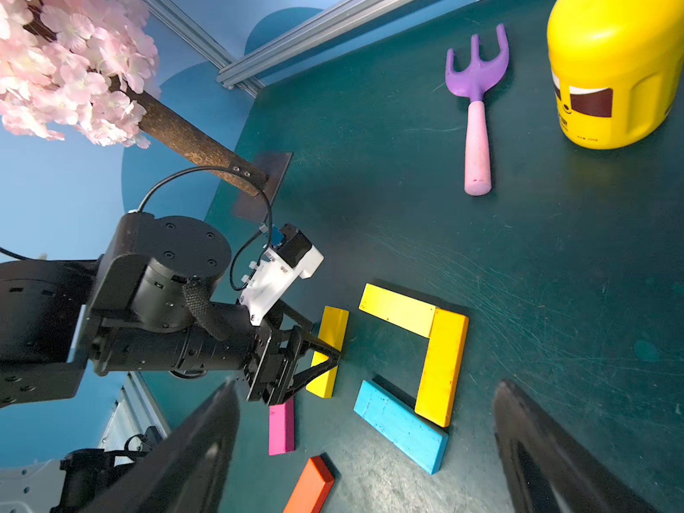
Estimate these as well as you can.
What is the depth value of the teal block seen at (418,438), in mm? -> Approx. 252 millimetres
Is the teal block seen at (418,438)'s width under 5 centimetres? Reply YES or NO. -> YES
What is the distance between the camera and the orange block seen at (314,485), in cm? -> Approx. 29.6 centimetres
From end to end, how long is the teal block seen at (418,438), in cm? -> Approx. 9.1 centimetres
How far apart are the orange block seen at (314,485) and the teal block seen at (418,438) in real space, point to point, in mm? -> Approx. 128 millimetres
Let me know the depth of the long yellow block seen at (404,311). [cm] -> Approx. 30.4 centimetres
